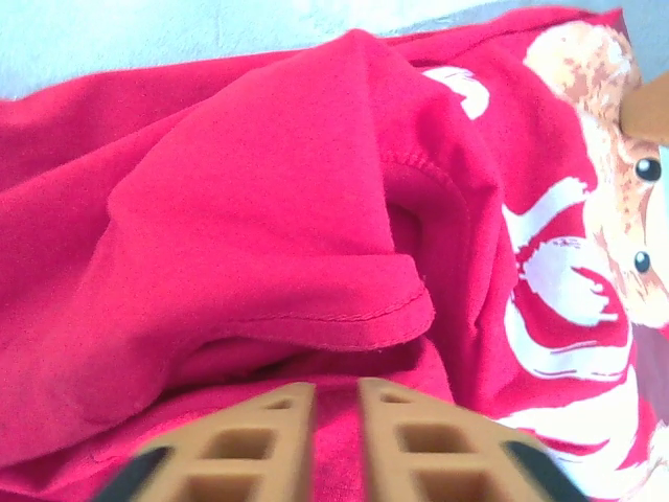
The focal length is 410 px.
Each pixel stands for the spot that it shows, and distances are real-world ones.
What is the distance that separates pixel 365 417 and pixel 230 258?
0.158ft

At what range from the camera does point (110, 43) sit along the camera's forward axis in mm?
142

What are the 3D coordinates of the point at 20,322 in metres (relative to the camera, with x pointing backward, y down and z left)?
(-0.118, 0.022, 0.091)

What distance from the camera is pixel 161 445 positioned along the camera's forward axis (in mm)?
65

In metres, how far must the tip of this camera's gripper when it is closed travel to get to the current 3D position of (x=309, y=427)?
0.015

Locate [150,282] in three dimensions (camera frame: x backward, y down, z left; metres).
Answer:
(-0.098, 0.008, 0.044)

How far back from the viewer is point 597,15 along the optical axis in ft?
0.559

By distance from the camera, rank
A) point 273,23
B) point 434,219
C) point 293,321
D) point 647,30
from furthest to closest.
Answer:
point 647,30 → point 273,23 → point 434,219 → point 293,321

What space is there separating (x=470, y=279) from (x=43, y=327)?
12.6 cm

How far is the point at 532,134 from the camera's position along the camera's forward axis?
0.147 meters

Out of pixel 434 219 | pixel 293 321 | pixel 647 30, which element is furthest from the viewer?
pixel 647 30

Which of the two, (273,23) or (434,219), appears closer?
(434,219)

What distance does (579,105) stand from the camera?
162 mm

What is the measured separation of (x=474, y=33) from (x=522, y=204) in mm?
70

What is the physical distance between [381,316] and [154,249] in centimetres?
5.8

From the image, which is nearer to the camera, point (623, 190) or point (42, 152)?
point (42, 152)

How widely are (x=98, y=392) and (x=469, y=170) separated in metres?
0.115

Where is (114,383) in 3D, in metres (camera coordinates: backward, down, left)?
(-0.102, 0.034, 0.054)

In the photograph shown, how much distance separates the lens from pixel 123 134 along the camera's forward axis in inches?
5.43

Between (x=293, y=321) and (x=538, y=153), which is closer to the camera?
(x=293, y=321)

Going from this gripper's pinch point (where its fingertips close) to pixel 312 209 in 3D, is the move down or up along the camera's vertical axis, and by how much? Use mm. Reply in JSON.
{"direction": "up", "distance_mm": 44}

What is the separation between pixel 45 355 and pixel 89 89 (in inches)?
3.42

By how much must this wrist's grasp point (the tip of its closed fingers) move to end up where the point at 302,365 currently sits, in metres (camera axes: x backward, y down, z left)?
(-0.021, -0.001, 0.009)

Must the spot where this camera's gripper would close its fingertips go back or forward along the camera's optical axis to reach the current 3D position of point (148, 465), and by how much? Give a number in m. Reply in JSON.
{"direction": "back", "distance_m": 0.034}

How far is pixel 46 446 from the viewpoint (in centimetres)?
10.7

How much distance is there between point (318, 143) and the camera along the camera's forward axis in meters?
0.100

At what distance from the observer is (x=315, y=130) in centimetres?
10.0
